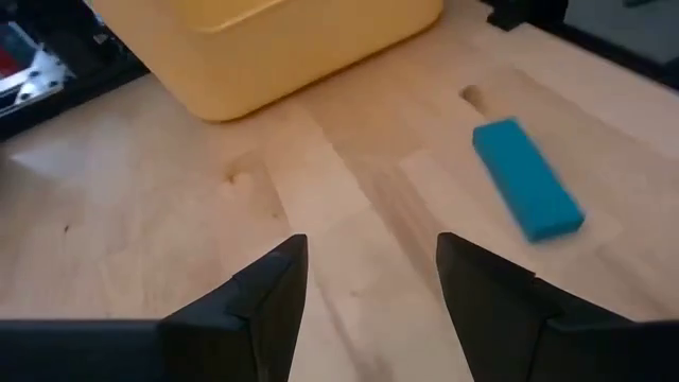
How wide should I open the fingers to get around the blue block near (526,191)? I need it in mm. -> 27
